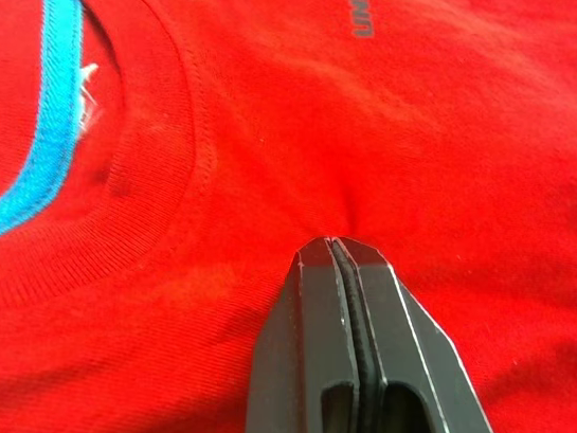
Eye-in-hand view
Relative to the camera, point 18,39 sits at a depth of 11.7 centimeters.
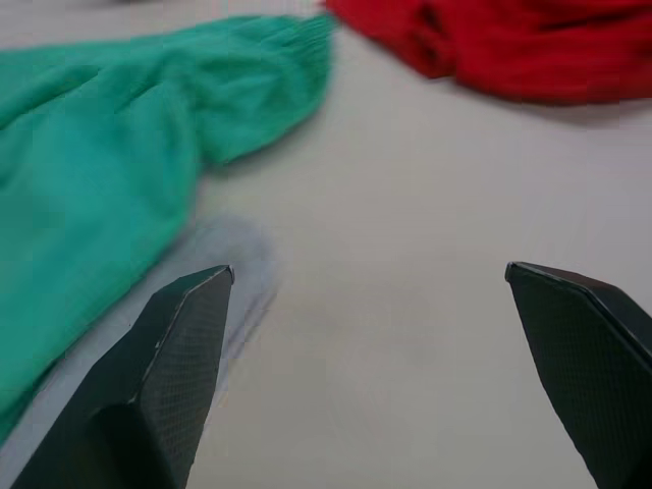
Relative to the camera, point 321,109 sits at a depth of 29.2 centimeters.
